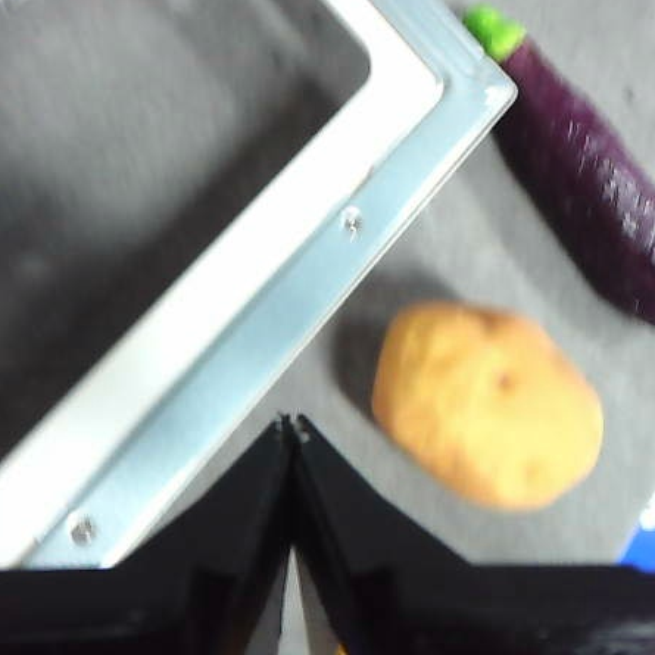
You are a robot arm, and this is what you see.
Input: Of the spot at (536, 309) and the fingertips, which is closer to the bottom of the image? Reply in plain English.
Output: The fingertips are closer to the bottom edge than the spot at (536, 309).
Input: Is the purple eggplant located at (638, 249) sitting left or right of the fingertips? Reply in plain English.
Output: With the gripper as reference, the purple eggplant located at (638, 249) sits to the right.
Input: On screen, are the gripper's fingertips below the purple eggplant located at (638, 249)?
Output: Yes.
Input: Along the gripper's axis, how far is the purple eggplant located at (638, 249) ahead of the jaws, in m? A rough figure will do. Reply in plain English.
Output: Counting only the direction the gripper points, the purple eggplant located at (638, 249) is ahead of the jaw tips by 0.16 m.
